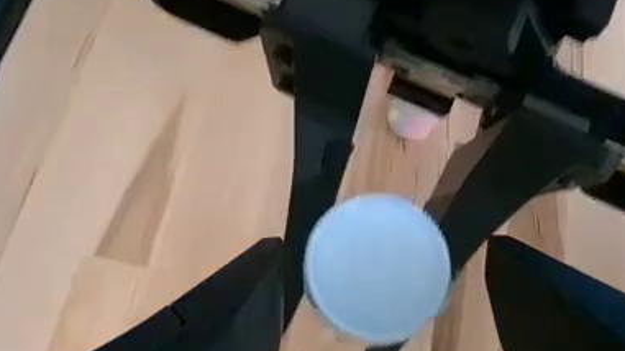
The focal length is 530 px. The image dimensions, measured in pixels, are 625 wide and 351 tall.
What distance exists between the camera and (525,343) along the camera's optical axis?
0.087 meters

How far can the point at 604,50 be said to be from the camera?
42.5cm

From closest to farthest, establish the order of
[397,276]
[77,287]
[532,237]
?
[397,276] → [77,287] → [532,237]

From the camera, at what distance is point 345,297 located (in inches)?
3.73

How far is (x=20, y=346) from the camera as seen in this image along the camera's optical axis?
1.016 ft

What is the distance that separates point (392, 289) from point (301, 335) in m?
0.245

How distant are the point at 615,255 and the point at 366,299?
34.1 cm

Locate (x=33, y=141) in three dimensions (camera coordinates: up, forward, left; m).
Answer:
(0.022, 0.351, 0.179)

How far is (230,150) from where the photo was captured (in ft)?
1.190

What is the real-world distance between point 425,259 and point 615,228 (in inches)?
13.37

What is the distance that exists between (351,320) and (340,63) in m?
0.066

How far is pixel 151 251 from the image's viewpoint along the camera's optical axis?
1.098ft

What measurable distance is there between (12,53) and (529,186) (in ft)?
1.188

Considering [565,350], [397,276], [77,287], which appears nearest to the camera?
[565,350]

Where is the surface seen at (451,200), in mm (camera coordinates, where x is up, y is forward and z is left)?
(-7, 138, -37)

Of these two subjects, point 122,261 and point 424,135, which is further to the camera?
point 424,135

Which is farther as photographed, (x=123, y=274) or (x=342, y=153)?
(x=123, y=274)

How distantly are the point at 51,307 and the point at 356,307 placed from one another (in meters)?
0.280

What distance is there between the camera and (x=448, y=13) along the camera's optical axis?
4.94 inches

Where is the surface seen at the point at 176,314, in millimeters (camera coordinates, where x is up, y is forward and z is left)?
(-19, 73, 18)

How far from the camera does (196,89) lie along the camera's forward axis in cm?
37.5

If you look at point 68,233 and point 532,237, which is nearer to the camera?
point 68,233

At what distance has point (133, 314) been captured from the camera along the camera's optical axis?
0.321m
